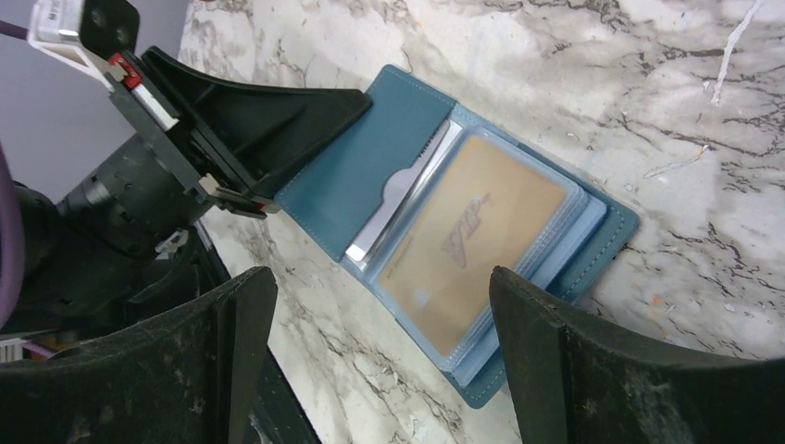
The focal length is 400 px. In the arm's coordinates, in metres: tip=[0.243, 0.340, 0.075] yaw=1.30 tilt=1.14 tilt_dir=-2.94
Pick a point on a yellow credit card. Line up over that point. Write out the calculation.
Yellow credit card: pixel (472, 240)
Where the gripper would land: (451, 270)
Offset right in the image ≈ 0.009 m
Offset up in the image ≈ 0.013 m
Image right, in the arm's axes = (cos(yaw), sin(yaw)) = (cos(1.30), sin(1.30)) = (0.267, 0.964)
Image up, in the arm's axes = (-sin(yaw), cos(yaw)) = (-0.964, 0.267)
Move = offset right × image right + offset up × image up = 0.009 × (0.267, 0.964) + 0.013 × (-0.964, 0.267) = (-0.010, 0.012) m
Goal = tip + move = (0.243, 0.340) + (-0.010, 0.012) = (0.233, 0.352) m
Length of the move = √((-0.010)² + 0.012²) = 0.016 m
Lined up before moving (within 0.02 m)? 0.016 < 0.02, so yes
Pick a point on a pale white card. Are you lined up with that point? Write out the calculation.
Pale white card: pixel (396, 202)
Where the gripper would land: (451, 270)
Offset right in the image ≈ -0.032 m
Offset up in the image ≈ 0.034 m
Image right, in the arm's axes = (cos(yaw), sin(yaw)) = (cos(1.30), sin(1.30)) = (0.267, 0.964)
Image up, in the arm's axes = (-sin(yaw), cos(yaw)) = (-0.964, 0.267)
Move = offset right × image right + offset up × image up = -0.032 × (0.267, 0.964) + 0.034 × (-0.964, 0.267) = (-0.041, -0.022) m
Goal = tip + move = (0.243, 0.340) + (-0.041, -0.022) = (0.202, 0.318) m
Length of the move = √((-0.041)² + (-0.022)²) = 0.047 m
Lined up (within 0.02 m)? 0.047 ≥ 0.02, so no
